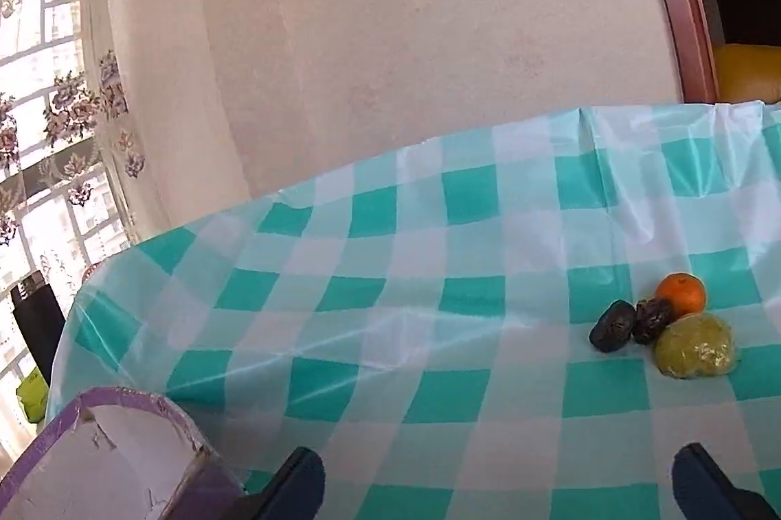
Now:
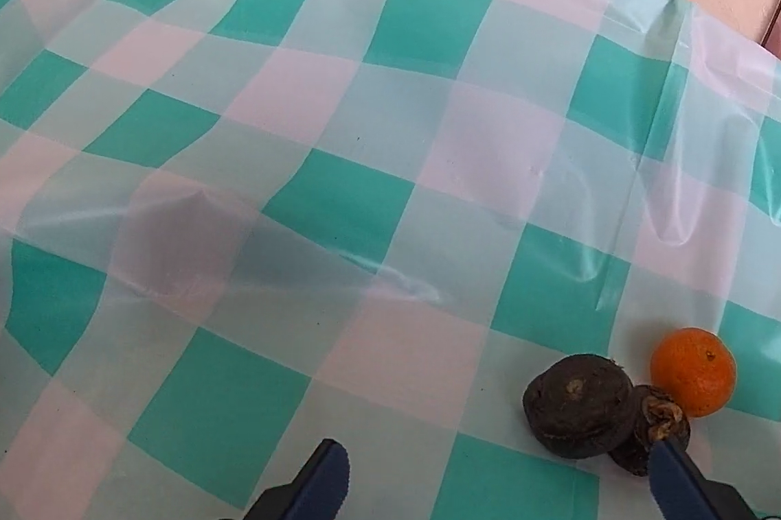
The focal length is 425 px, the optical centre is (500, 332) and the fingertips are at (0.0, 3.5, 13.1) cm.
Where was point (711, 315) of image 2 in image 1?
[684, 265]
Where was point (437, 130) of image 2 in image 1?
[504, 245]
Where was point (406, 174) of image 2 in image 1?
[498, 272]
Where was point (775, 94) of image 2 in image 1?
[659, 127]
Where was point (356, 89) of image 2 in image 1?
[452, 241]
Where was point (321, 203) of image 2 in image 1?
[463, 300]
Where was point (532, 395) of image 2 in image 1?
[593, 335]
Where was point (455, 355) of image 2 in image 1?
[556, 339]
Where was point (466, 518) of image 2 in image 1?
[580, 390]
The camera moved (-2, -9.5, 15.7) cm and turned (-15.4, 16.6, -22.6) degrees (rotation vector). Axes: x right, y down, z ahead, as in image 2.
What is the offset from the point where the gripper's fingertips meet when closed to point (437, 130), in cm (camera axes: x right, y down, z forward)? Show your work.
Same point in image 1: (504, 245)
Lens distortion: too large to triangulate
Depth ~ 18.9 cm
Right of the camera ~ -3.1 cm
Down from the camera ~ -9.9 cm
Offset = (right, down, depth) - fingertips = (-3.1, -9.9, 18.9) - (0.0, 3.5, 13.1) = (-3.1, -13.4, 5.8) cm
Is that point where the fingertips would close? no
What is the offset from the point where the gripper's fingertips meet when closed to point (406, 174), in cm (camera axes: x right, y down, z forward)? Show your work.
Same point in image 1: (498, 272)
Lens distortion: too large to triangulate
Depth ~ 19.1 cm
Right of the camera ~ -4.5 cm
Down from the camera ~ -7.6 cm
Offset = (right, down, depth) - fingertips = (-4.5, -7.6, 19.1) - (0.0, 3.5, 13.1) = (-4.5, -11.1, 6.0) cm
Is that point where the fingertips would close? no
